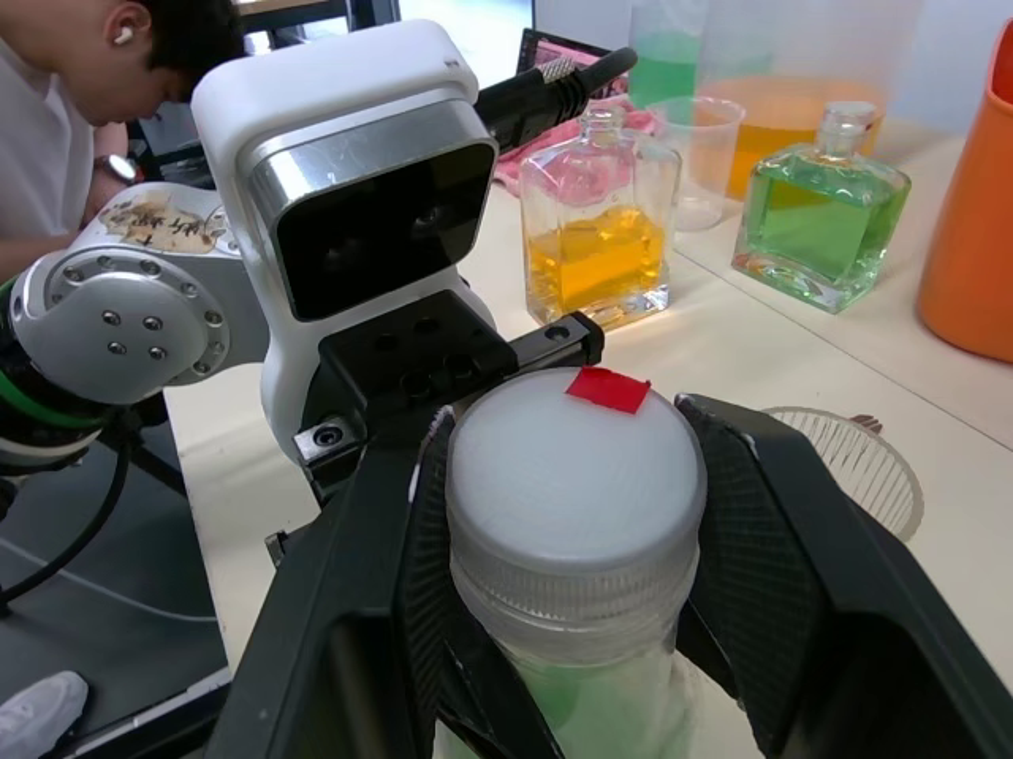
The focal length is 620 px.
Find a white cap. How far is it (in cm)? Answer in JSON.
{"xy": [575, 497], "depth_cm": 8.0}
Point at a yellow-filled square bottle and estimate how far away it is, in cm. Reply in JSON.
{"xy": [595, 190], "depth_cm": 38.2}
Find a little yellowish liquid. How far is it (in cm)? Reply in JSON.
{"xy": [599, 268], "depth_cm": 40.5}
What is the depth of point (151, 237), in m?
0.194
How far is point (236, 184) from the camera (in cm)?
10.4
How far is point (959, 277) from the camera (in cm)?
37.0
